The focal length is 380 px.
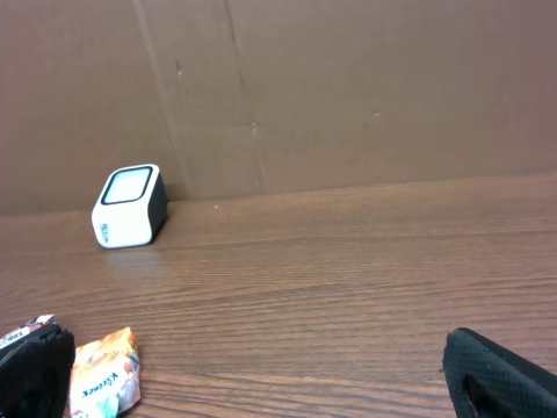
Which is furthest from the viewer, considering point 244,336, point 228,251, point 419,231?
point 228,251

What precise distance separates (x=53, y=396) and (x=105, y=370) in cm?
25.2

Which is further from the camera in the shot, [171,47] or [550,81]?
[171,47]

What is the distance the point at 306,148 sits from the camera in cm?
61.0

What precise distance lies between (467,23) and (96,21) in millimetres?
540

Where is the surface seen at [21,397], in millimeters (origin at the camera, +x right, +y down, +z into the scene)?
(-51, 37, 72)

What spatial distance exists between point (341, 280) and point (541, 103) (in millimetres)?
384

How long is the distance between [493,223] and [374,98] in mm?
237

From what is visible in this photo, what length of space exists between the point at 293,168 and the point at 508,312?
38.2 cm

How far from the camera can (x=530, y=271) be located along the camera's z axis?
37.3 cm

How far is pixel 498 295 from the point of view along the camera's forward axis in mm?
351

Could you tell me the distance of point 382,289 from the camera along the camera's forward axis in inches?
15.08

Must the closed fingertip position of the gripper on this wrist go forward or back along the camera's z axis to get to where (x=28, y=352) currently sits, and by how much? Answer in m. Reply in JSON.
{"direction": "back", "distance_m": 0.022}

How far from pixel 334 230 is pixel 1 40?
2.137 ft

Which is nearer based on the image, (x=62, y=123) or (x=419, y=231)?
(x=419, y=231)

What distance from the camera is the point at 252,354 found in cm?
33.4

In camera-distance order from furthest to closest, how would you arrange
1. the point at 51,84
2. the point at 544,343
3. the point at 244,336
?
the point at 51,84 > the point at 244,336 > the point at 544,343

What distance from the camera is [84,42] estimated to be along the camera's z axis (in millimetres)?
598

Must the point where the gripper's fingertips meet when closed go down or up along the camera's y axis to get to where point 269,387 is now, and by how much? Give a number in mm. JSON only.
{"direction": "down", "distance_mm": 109}

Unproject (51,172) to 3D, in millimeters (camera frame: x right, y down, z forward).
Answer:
(-458, -74, 741)

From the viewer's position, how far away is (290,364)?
1.044 feet

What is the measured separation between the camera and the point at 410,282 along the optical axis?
38.7 centimetres

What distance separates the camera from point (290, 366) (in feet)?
1.036

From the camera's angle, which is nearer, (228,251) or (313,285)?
(313,285)

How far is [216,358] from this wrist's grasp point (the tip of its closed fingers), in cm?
26.6

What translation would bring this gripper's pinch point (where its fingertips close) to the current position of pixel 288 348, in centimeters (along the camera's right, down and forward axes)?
(1.2, 8.9, 23.8)

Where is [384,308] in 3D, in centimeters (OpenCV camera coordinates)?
(10.1, 9.4, 36.0)
